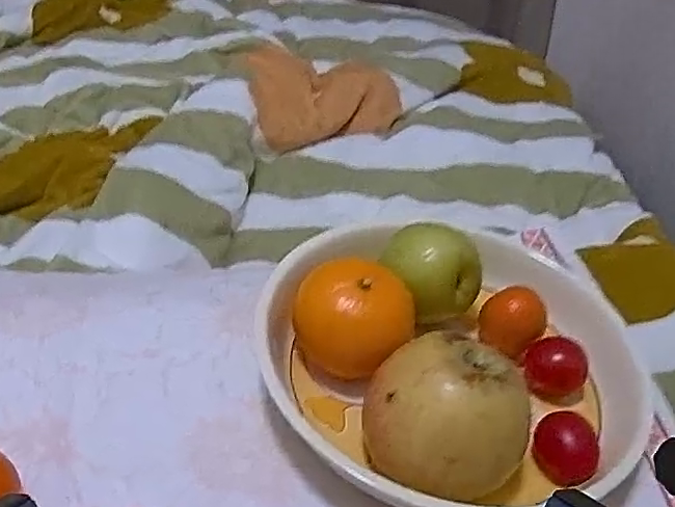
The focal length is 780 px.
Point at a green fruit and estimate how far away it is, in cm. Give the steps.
Position in the image: (437, 262)
Edge pixels: (408, 225), (464, 310)
Apparent span = sqrt((464 - 408)**2 + (310 - 225)**2) = 102 px
Actual span ~ 5.2 cm
Depth = focal length * actual span / apparent span = 780 * 5.2 / 102 = 39.8 cm
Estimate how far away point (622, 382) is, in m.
0.376
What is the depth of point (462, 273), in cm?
39.1
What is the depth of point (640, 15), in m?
1.079
